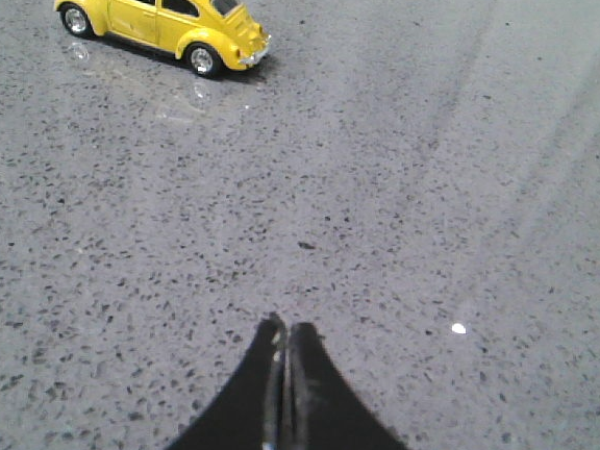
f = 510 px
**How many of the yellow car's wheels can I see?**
Two wheels.

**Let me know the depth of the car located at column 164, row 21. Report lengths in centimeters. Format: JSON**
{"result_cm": 24.9}

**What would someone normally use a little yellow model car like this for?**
It is normally used for play or kept as a display collectible.

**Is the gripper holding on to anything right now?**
No, the dark gripper doesn't appear to be holding anything.

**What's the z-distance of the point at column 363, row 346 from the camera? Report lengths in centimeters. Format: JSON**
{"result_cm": 15.5}

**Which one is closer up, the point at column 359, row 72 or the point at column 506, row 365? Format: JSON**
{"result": "point at column 506, row 365"}

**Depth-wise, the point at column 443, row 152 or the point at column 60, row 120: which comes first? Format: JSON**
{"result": "point at column 60, row 120"}

